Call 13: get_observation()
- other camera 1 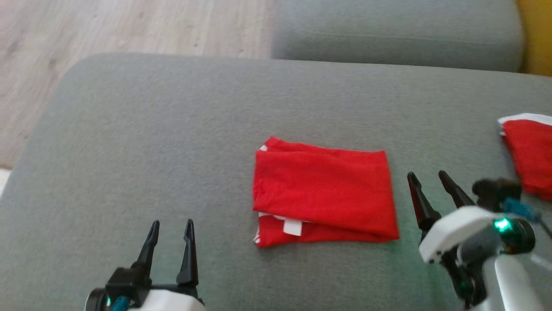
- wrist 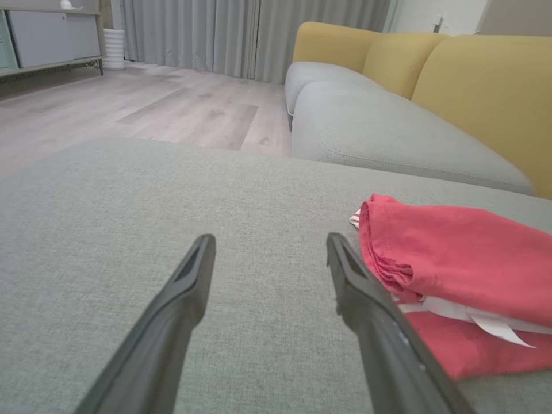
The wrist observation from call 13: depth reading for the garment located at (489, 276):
0.211 m
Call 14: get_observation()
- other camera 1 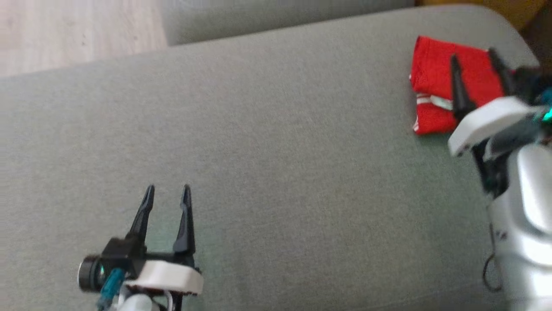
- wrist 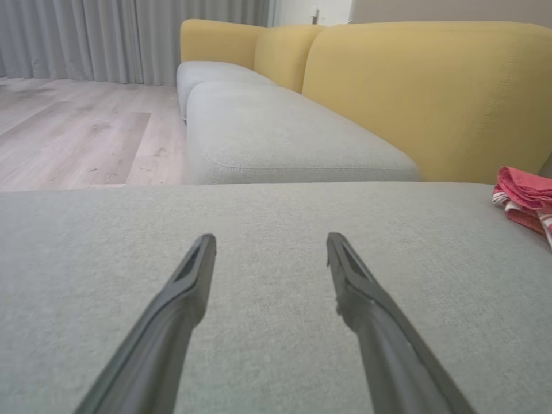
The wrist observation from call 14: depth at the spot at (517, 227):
0.373 m
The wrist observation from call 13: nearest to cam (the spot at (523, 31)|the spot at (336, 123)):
the spot at (336, 123)
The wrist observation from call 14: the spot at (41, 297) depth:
0.188 m
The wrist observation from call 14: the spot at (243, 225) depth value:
0.293 m
